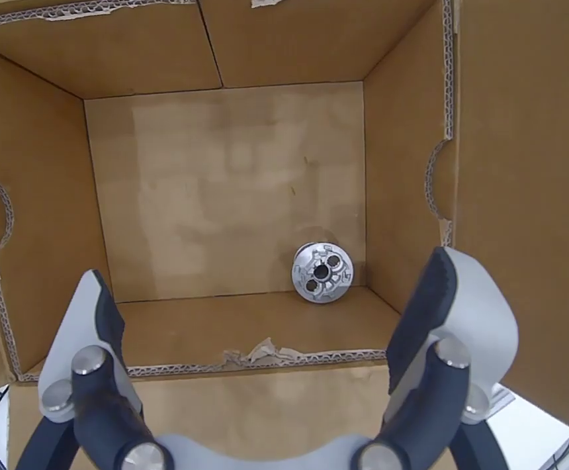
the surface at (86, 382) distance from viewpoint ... 76 mm.
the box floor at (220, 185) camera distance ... 336 mm.
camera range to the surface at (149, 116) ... 322 mm.
